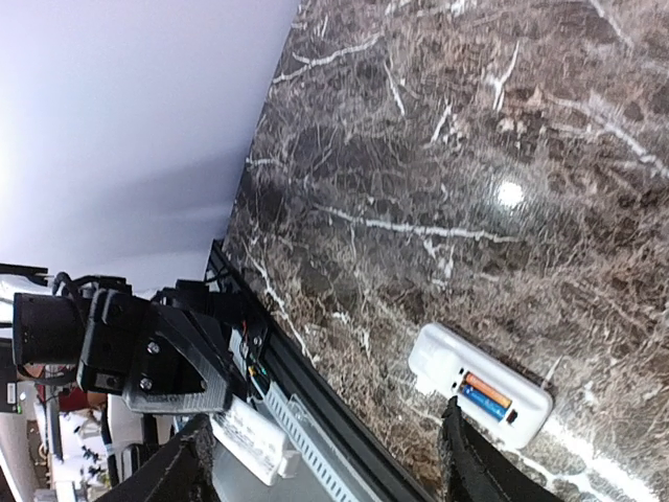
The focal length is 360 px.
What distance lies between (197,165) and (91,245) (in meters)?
0.266

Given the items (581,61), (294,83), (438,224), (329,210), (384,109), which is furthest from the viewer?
(294,83)

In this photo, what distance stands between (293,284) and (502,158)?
32.0 centimetres

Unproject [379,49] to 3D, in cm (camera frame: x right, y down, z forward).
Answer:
(6.9, -25.3, 39.6)

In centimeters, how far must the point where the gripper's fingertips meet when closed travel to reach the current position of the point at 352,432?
31.7

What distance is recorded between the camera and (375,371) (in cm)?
35.8

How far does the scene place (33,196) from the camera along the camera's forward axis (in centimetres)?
50.5

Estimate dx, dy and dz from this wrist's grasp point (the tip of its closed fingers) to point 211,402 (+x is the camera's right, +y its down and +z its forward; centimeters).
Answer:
(-5.2, 1.7, 5.6)

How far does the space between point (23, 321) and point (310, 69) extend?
508mm

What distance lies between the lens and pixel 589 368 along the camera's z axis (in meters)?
0.195

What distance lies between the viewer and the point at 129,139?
570 mm

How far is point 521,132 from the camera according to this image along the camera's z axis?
254 millimetres

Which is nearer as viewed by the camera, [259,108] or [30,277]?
[30,277]

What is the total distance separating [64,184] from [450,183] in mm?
639

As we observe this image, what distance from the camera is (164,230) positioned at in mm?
674

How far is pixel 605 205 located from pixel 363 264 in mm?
251

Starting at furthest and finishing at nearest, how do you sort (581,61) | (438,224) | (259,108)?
(259,108) → (438,224) → (581,61)

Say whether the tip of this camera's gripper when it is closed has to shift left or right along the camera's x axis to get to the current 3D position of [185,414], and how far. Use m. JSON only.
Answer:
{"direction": "left", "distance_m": 0.072}

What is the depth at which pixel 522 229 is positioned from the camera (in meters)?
0.250

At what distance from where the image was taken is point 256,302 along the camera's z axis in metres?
0.569

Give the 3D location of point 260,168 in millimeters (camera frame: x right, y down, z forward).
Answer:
(-113, -146, 612)

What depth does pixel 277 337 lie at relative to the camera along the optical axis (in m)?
0.511

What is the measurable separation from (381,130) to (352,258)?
149 millimetres

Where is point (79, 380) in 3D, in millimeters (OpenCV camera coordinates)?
(-146, 77, 170)

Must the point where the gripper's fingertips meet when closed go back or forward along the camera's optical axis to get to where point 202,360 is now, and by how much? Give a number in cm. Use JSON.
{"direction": "forward", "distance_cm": 6.6}

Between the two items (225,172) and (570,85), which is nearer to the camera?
(570,85)

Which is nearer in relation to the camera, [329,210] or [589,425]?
[589,425]
